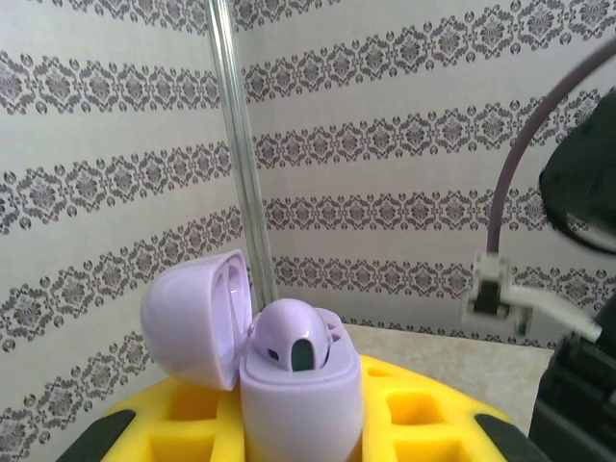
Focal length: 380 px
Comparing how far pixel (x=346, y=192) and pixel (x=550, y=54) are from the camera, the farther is pixel (x=346, y=192).
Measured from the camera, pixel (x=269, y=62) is 72 cm away.
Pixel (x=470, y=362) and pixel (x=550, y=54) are 46 cm apart.
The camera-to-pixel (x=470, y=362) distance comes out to 57 cm.
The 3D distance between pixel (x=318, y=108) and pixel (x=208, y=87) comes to 22 cm.
